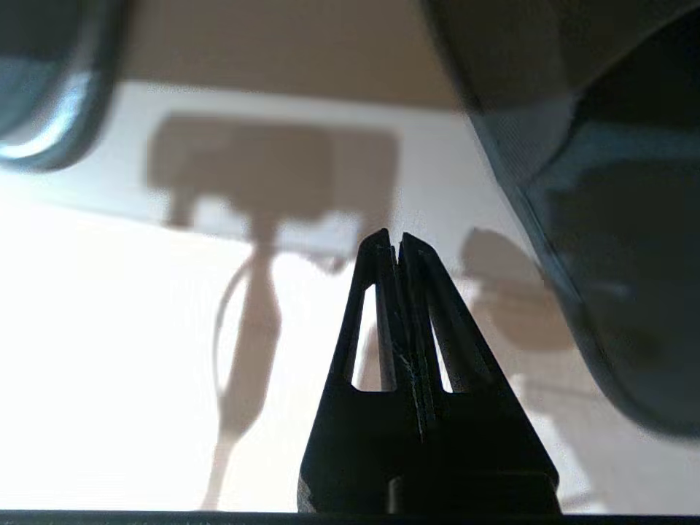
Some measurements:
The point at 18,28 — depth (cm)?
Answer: 22.4 centimeters or so.
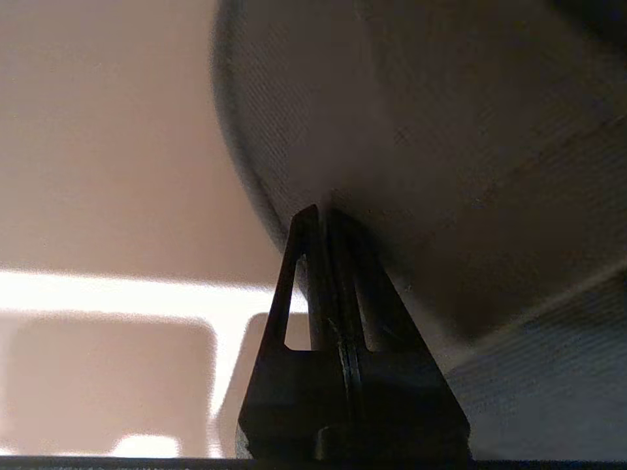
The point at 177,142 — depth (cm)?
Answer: 13.7 centimeters or so.
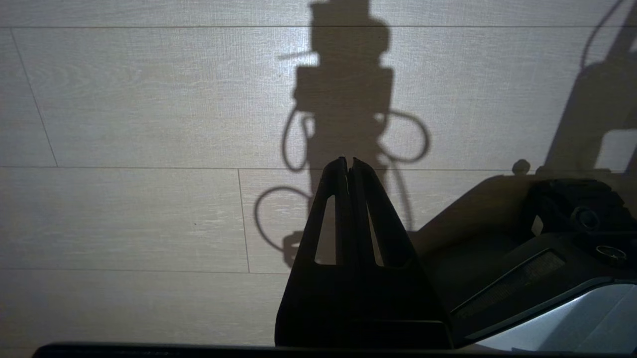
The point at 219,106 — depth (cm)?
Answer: 45.2 centimeters or so.
